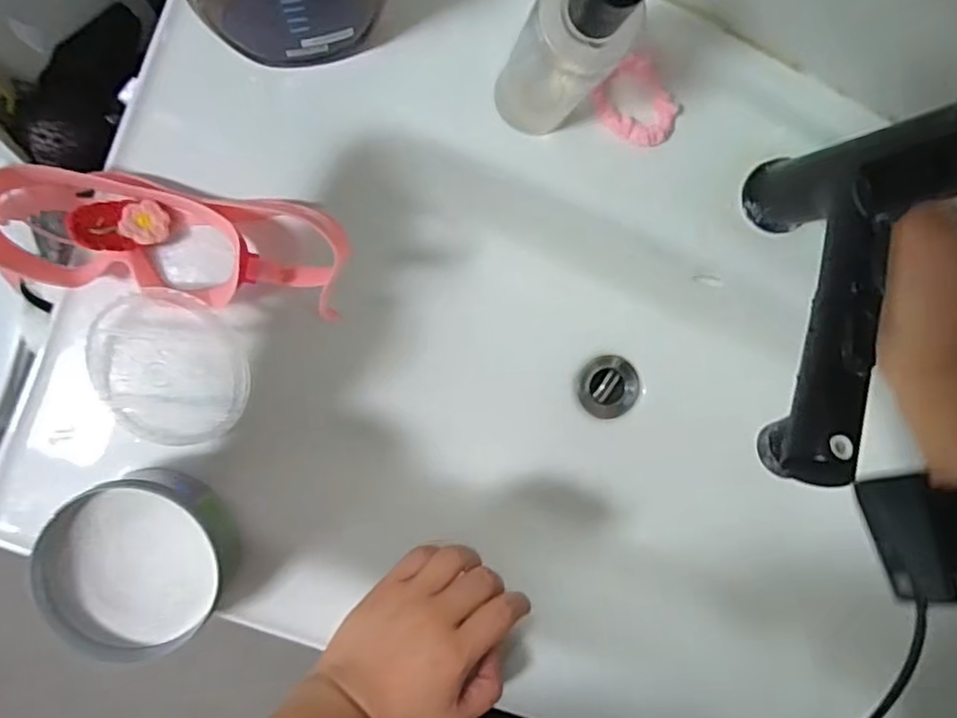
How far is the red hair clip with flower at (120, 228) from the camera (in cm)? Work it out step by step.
Endpoints: (66, 225), (174, 225)
Physical size: about 6.3 cm
Size in the image = 174 - 66 = 108 px
Focal length: about 640 px
Distance = focal length * physical size / size in the image = 640 * 6.3 / 108 = 37.3 cm
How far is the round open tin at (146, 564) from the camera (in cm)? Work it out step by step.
Endpoints: (29, 561), (238, 561)
Physical size: about 12.6 cm
Size in the image = 238 - 29 = 209 px
Distance = focal length * physical size / size in the image = 640 * 12.6 / 209 = 38.6 cm
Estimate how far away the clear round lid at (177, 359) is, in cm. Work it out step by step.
Endpoints: (86, 368), (249, 368)
Physical size: about 10.1 cm
Size in the image = 249 - 86 = 163 px
Distance = focal length * physical size / size in the image = 640 * 10.1 / 163 = 39.7 cm
